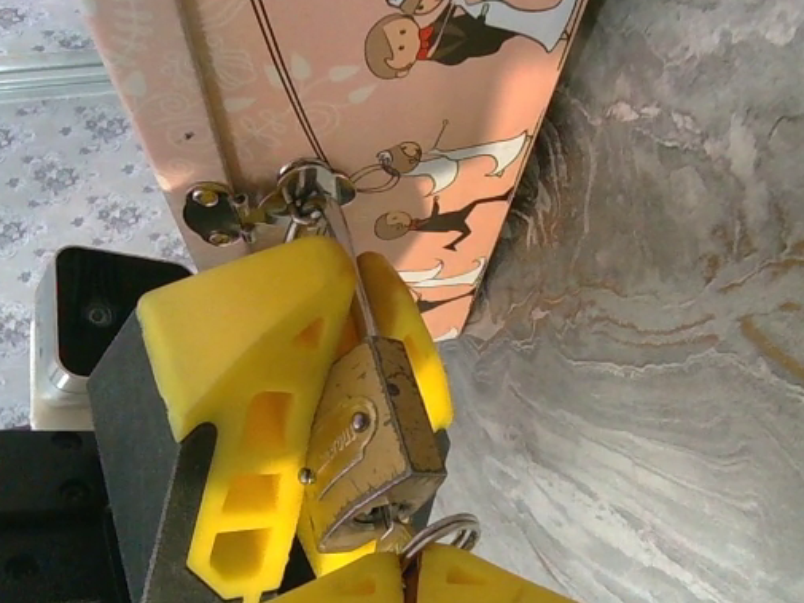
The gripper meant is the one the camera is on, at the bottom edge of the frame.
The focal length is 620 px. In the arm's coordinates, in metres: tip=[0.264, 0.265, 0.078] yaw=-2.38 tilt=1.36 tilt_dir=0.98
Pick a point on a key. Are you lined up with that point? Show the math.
Key: pixel (390, 532)
Spot straight below the gripper: (764, 503)
Offset right in the picture ≈ -0.015 m
Offset up in the picture ≈ -0.009 m
Picture right, in the arm's axes = (cos(yaw), sin(yaw)) = (cos(-2.38), sin(-2.38)) = (-0.724, -0.690)
Picture up, in the arm's axes = (-sin(yaw), cos(yaw)) = (0.690, -0.724)
Move = offset right · picture right + offset up · picture up = -0.015 · (-0.724, -0.690) + (-0.009) · (0.690, -0.724) = (0.005, 0.017) m
Goal = tip + move = (0.264, 0.265) + (0.005, 0.017) = (0.269, 0.282) m
Length of the move = √(0.005² + 0.017²) = 0.018 m
Lined up (within 0.02 m)? 0.018 < 0.02, so yes
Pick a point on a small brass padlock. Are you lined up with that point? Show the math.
Small brass padlock: pixel (374, 438)
Spot straight below the gripper: (764, 503)
Offset right in the picture ≈ -0.015 m
Offset up in the picture ≈ 0.016 m
Picture right, in the arm's axes = (cos(yaw), sin(yaw)) = (cos(-2.38), sin(-2.38)) = (-0.724, -0.690)
Picture up, in the arm's axes = (-sin(yaw), cos(yaw)) = (0.690, -0.724)
Move = offset right · picture right + offset up · picture up = -0.015 · (-0.724, -0.690) + 0.016 · (0.690, -0.724) = (0.022, -0.001) m
Goal = tip + move = (0.264, 0.265) + (0.022, -0.001) = (0.286, 0.264) m
Length of the move = √(0.022² + (-0.001)²) = 0.022 m
Lined up (within 0.02 m)? 0.022 ≥ 0.02, so no
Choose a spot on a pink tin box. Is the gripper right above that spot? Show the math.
Pink tin box: pixel (370, 59)
Spot straight below the gripper: (764, 503)
Offset right in the picture ≈ -0.068 m
Offset up in the picture ≈ 0.058 m
Picture right, in the arm's axes = (cos(yaw), sin(yaw)) = (cos(-2.38), sin(-2.38)) = (-0.724, -0.690)
Picture up, in the arm's axes = (-sin(yaw), cos(yaw)) = (0.690, -0.724)
Move = offset right · picture right + offset up · picture up = -0.068 · (-0.724, -0.690) + 0.058 · (0.690, -0.724) = (0.089, 0.005) m
Goal = tip + move = (0.264, 0.265) + (0.089, 0.005) = (0.353, 0.270) m
Length of the move = √(0.089² + 0.005²) = 0.089 m
Lined up (within 0.02 m)? 0.089 ≥ 0.02, so no
